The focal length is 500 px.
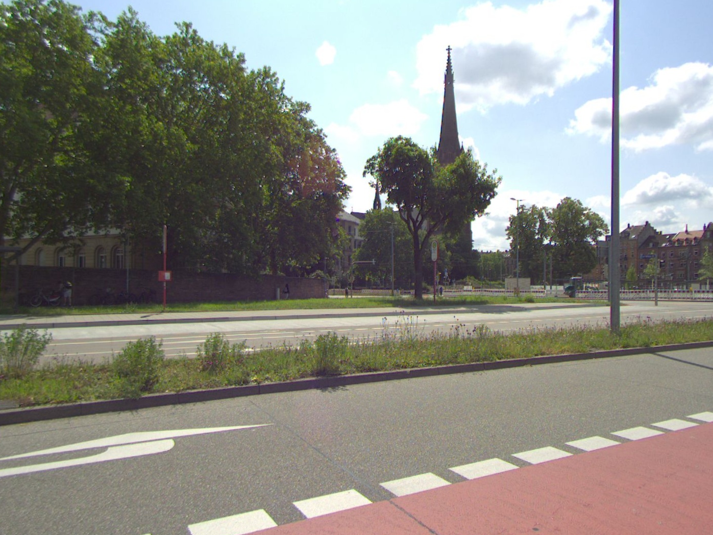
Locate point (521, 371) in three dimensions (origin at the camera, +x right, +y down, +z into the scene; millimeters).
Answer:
(2607, 1577, 8036)

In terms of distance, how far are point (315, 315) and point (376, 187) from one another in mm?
16357

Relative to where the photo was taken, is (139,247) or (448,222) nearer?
(448,222)

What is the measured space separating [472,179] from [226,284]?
21337 mm

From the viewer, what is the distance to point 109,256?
49.0 metres

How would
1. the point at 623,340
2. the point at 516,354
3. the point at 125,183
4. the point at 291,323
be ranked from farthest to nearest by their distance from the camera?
1. the point at 125,183
2. the point at 291,323
3. the point at 623,340
4. the point at 516,354

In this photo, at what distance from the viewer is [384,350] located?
8095mm

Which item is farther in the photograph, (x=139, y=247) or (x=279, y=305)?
(x=139, y=247)

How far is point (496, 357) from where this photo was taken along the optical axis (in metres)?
8.70

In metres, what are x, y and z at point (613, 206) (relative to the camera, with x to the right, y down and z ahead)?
(6.17, -1.40, 12.43)

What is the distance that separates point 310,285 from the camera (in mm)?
55943

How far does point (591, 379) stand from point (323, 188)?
40.8 metres

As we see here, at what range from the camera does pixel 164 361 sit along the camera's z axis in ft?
24.4

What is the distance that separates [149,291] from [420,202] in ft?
64.9

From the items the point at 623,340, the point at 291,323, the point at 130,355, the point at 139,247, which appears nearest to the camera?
the point at 130,355

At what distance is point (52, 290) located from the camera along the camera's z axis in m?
28.6

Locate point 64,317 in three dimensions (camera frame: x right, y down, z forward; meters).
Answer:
(-10.21, 1.66, 17.09)

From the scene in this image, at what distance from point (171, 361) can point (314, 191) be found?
39430mm

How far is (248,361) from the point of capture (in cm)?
747

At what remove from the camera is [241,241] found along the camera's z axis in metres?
37.4

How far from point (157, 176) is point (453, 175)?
1868 cm

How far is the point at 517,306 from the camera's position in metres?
28.2

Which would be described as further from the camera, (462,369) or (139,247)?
(139,247)
